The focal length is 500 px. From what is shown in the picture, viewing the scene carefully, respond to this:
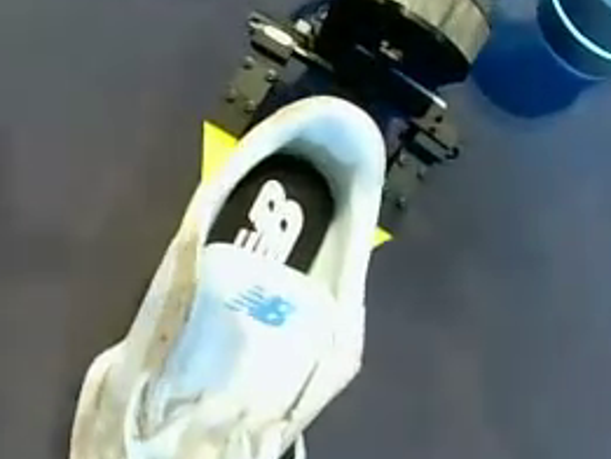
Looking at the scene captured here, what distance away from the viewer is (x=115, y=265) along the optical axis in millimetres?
281

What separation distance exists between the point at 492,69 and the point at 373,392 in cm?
29.8

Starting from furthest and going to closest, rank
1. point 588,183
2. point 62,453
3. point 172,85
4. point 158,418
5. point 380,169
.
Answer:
point 588,183 > point 172,85 > point 62,453 > point 380,169 > point 158,418

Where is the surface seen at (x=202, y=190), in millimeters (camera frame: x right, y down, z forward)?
(-45, -18, 218)

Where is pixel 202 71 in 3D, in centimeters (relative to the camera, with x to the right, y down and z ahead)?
(-6.8, -11.2, 33.1)

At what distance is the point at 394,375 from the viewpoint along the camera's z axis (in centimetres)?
31.2

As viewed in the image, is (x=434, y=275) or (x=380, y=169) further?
(x=434, y=275)

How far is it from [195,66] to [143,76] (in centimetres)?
3.7

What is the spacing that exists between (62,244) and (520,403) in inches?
13.46

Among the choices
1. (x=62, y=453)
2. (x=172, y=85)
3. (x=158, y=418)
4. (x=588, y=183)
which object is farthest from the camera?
(x=588, y=183)

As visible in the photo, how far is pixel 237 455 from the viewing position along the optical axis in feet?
0.59

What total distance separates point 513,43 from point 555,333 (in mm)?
268

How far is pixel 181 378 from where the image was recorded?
18.2 cm

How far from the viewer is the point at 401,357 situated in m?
0.32

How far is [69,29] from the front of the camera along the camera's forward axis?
0.31 metres

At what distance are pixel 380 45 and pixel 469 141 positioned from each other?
7.35 inches

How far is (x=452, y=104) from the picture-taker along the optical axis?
0.38 meters

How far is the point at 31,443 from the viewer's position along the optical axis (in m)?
0.24

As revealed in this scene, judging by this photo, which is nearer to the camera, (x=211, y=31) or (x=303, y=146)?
(x=303, y=146)

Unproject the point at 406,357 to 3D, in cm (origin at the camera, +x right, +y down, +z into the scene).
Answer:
(6.9, 8.2, 31.8)

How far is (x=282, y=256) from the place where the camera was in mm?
269

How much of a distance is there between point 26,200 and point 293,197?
6.56 inches
